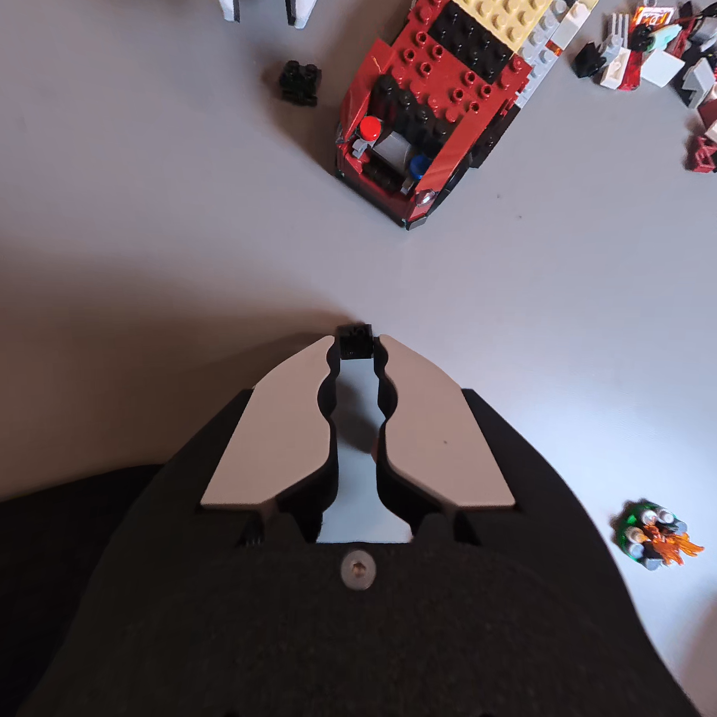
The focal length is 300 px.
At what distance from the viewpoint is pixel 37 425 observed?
142mm

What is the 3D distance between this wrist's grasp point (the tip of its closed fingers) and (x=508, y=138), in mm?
124

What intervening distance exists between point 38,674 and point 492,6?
1.105 feet

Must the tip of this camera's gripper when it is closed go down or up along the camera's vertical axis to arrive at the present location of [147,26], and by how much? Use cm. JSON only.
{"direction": "up", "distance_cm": 14.2}

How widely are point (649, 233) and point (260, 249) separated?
0.642 feet

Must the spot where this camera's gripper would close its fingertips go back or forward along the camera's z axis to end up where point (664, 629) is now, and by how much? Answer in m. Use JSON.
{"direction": "forward", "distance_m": 0.019}

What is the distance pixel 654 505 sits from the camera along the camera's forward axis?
15.6 centimetres

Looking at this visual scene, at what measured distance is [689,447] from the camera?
0.523 feet

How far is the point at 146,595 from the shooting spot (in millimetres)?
50

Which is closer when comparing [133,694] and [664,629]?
[133,694]

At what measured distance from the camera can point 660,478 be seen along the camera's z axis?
6.28 inches

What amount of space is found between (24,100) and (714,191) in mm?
333

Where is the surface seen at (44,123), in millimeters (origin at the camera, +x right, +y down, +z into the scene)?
(-142, -106, 136)

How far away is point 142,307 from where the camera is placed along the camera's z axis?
0.467 ft

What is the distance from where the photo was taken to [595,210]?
0.495 feet

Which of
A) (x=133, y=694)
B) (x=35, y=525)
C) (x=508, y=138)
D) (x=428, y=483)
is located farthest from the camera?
(x=508, y=138)

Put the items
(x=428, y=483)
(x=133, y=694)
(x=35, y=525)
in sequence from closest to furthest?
(x=133, y=694)
(x=428, y=483)
(x=35, y=525)

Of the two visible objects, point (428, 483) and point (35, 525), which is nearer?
point (428, 483)

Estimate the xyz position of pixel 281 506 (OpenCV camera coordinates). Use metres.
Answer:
(-0.017, 0.032, 0.064)

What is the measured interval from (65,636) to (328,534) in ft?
0.379

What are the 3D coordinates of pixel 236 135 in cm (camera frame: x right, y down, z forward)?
(-5.7, -10.4, 14.1)

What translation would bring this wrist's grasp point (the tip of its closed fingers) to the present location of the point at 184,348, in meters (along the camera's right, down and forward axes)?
(-0.083, 0.004, 0.000)

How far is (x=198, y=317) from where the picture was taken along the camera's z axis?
0.144 m

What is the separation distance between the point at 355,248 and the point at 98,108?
13.2 cm

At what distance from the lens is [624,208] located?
152 mm

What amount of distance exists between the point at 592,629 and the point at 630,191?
0.635ft
